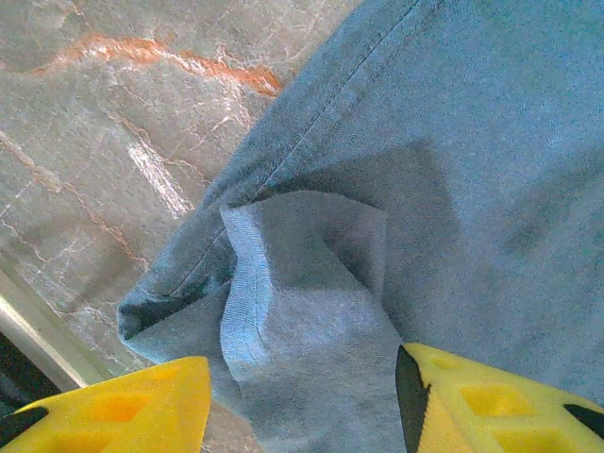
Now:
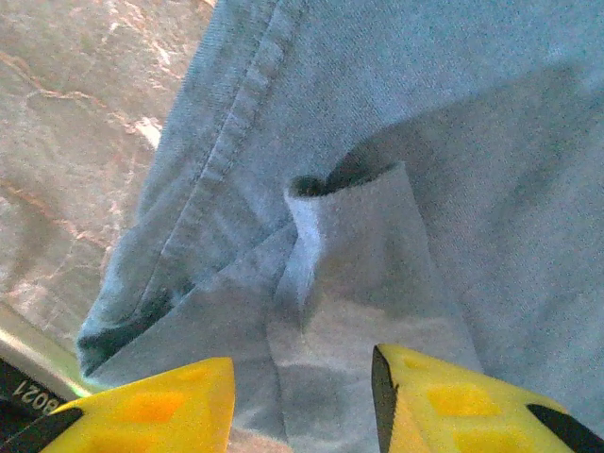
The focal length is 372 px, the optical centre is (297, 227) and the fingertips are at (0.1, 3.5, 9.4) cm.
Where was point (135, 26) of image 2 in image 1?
[242, 122]
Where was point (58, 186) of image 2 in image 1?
[144, 229]
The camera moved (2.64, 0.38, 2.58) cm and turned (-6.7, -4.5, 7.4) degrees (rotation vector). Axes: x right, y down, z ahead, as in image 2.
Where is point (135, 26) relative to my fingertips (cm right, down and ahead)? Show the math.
Same point in image 1: (242, 122)
Lens distortion: small
Without the rotation = (242, 122) rotated by (6.7, 4.5, -7.4) degrees = (254, 81)
Parallax in x = 254 − 135 = 119 px
Pixels from centre = 254 − 297 = -43 px
Depth = (focal length × move right − pixels from centre × move ahead) ÷ parallax = (372 × 2.64 − (-43) × 2.58) ÷ 119 = (982.08 − (-110.94)) ÷ 119 = 1093.02 ÷ 119 = 9.2 cm
Right of the camera = (x − centre x) × depth ÷ focal length = (135 − 297) × 9.2 ÷ 372 = -4.0 cm
Down from the camera = (y − centre y) × depth ÷ focal length = (26 − 227) × 9.2 ÷ 372 = -5.0 cm
Offset = (right, down, depth) − fingertips = (-4.0, -5.0, 9.2) − (0.1, 3.5, 9.4) = (-4.1, -8.5, -0.2) cm
Between the fingers? no
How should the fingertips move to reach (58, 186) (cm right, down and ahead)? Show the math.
Same point in image 1: (144, 229)
Lens distortion: small
Without the rotation = (144, 229) rotated by (6.7, 4.5, -7.4) degrees = (175, 203)
Parallax in x = 175 − 58 = 117 px
Pixels from centre = 175 − 297 = -122 px
Depth = (focal length × move right − pixels from centre × move ahead) ÷ parallax = (372 × 2.64 − (-122) × 2.58) ÷ 117 = (982.08 − (-314.76)) ÷ 117 = 1296.84 ÷ 117 = 11.1 cm
Right of the camera = (x − centre x) × depth ÷ focal length = (58 − 297) × 11.1 ÷ 372 = -7.1 cm
Down from the camera = (y − centre y) × depth ÷ focal length = (186 − 227) × 11.1 ÷ 372 = -1.2 cm
Offset = (right, down, depth) − fingertips = (-7.1, -1.2, 11.1) − (0.1, 3.5, 9.4) = (-7.2, -4.7, 1.7) cm
Between the fingers? no
